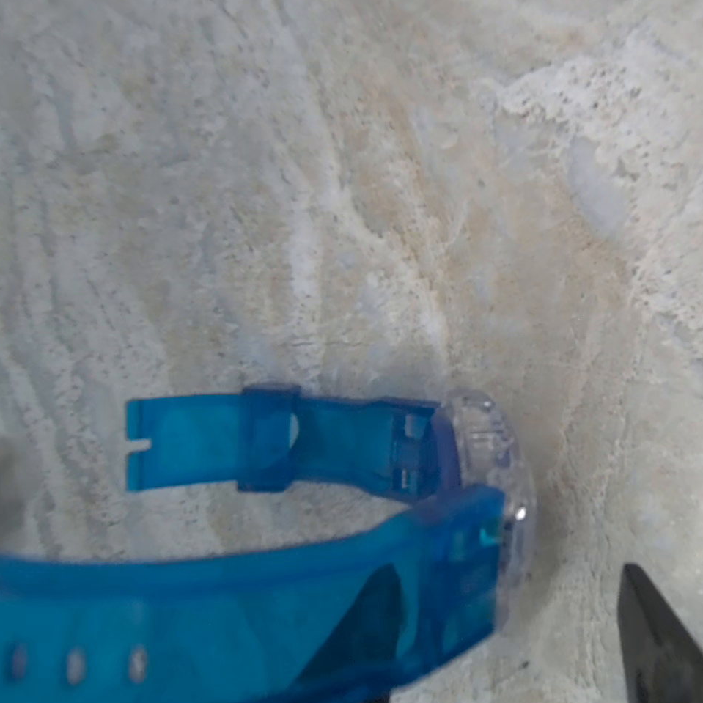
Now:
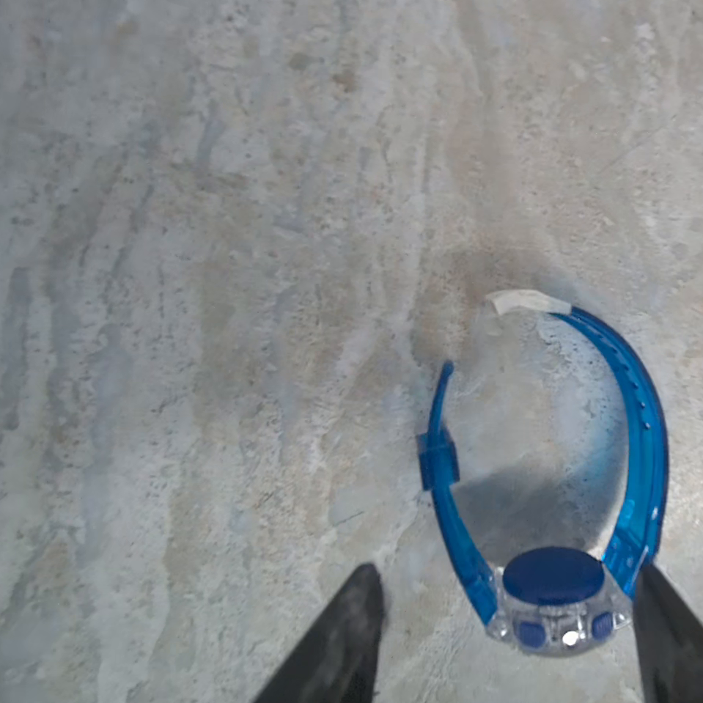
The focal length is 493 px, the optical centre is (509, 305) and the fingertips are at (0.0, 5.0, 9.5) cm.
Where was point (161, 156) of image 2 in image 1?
[36, 164]
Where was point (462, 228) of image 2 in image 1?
[347, 37]
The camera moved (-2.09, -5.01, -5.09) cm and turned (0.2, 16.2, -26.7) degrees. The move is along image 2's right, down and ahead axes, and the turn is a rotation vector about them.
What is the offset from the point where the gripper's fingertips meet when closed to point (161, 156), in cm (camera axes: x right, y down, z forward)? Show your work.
In image 1: (36, 164)
Lens distortion: small
Without the rotation = (36, 164) rotated by (-0.2, -16.2, 26.7) degrees = (-148, -201)
Parallax in y = -201 - 156 = -357 px
Pixels from centre = -201 - 305 = -506 px
Depth = (focal length * move down - pixels from centre * move ahead) / parallax = (493 * (-5.01) - (-506) * (-5.09)) / (-357) = (-2469.93 - 2575.54) / (-357) = -5045.47 / (-357) = 14.1 cm
Right of the camera ≈ -10.0 cm
Down from the camera ≈ -4.0 cm
From the fingertips = (right, down, depth) - fingertips = (-10.0, -4.0, 14.1) - (0.0, 5.0, 9.5) = (-10.0, -9.0, 4.6) cm
Between the fingers? no
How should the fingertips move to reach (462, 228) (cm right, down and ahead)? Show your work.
In image 1: (347, 37)
Lens distortion: small
Without the rotation = (347, 37) rotated by (-0.2, -16.2, 26.7) degrees = (341, -70)
Parallax in y = -70 - 228 = -298 px
Pixels from centre = -70 - 305 = -375 px
Depth = (focal length * move down - pixels from centre * move ahead) / parallax = (493 * (-5.01) - (-375) * (-5.09)) / (-298) = (-2469.93 - 1908.75) / (-298) = -4378.68 / (-298) = 14.7 cm
Right of the camera ≈ -1.4 cm
Down from the camera ≈ -2.1 cm
From the fingertips = (right, down, depth) - fingertips = (-1.4, -2.1, 14.7) - (0.0, 5.0, 9.5) = (-1.4, -7.1, 5.2) cm
Between the fingers? no
